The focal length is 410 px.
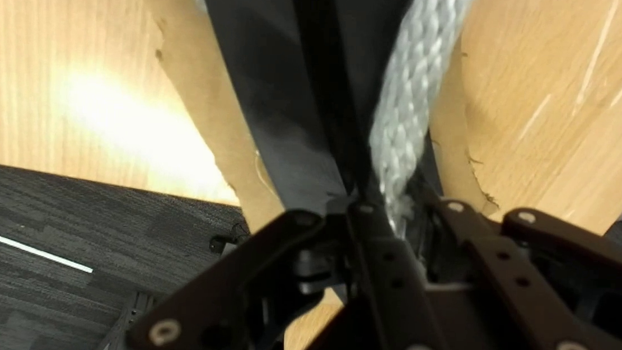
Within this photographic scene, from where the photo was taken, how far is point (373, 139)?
0.481 feet

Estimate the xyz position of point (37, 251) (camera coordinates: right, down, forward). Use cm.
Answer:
(-85.3, 23.9, 130.9)

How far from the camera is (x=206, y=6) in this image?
123mm

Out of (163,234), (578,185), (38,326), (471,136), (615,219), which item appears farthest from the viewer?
(38,326)

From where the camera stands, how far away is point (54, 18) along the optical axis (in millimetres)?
189

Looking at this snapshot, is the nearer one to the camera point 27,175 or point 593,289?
point 593,289

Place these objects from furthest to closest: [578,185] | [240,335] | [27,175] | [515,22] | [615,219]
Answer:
1. [27,175]
2. [615,219]
3. [578,185]
4. [515,22]
5. [240,335]

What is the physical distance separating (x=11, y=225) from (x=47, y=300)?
1.069 feet

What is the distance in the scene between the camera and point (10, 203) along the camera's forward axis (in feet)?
3.97

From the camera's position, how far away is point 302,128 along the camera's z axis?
0.475 ft

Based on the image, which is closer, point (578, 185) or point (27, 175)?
point (578, 185)

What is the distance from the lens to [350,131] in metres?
0.15

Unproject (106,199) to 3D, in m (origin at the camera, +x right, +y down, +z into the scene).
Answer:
(-0.610, 0.072, 1.244)

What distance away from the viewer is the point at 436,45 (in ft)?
0.41

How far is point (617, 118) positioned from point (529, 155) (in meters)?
0.06

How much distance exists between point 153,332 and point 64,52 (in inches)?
6.65

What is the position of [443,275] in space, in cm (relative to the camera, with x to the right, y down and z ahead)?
(4.0, 3.1, 12.5)

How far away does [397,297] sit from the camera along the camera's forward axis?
0.267 feet

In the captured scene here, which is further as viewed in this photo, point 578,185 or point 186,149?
point 578,185

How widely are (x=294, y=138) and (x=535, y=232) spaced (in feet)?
0.27

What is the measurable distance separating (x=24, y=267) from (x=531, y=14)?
5.151 feet

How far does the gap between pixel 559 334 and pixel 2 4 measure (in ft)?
0.77

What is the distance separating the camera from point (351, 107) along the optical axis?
5.62 inches
